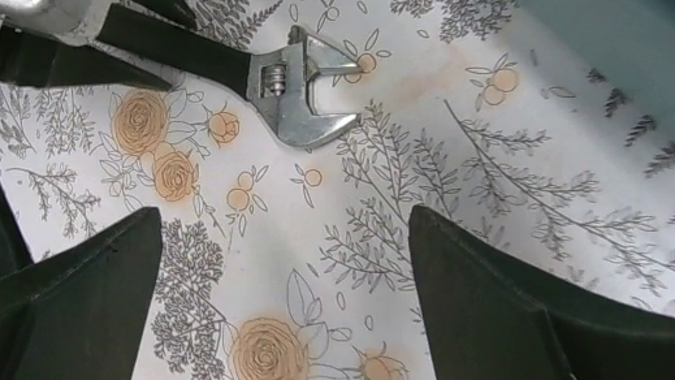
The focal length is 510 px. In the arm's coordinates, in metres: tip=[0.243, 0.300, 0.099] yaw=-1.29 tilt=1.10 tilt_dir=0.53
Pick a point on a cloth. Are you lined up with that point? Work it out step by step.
Cloth: pixel (286, 353)
Where the gripper would land if lowered vertically: (371, 228)
Offset right in the image ≈ -0.043 m
Offset up in the image ≈ -0.057 m
Image right, in the arm's axes = (cos(yaw), sin(yaw)) = (cos(-1.29), sin(-1.29)) = (0.277, -0.961)
Image up, in the arm's axes = (-sin(yaw), cos(yaw)) = (0.961, 0.277)
Move = offset right × image right + offset up × image up = -0.043 × (0.277, -0.961) + (-0.057) × (0.961, 0.277) = (-0.067, 0.026) m
New position = tip + move = (0.243, 0.300) + (-0.067, 0.026) = (0.176, 0.326) m
Length of the move = √((-0.067)² + 0.026²) = 0.072 m
Lined up (within 0.02 m)? 0.072 ≥ 0.02, so no
